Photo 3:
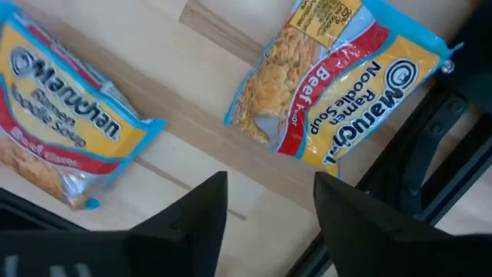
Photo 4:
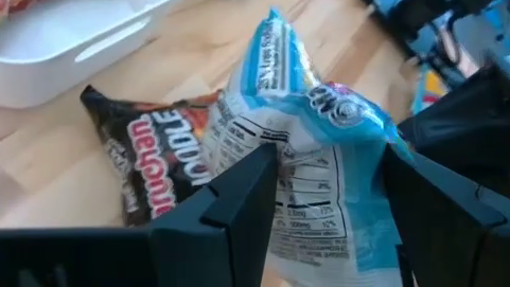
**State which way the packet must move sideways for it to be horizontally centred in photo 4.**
left

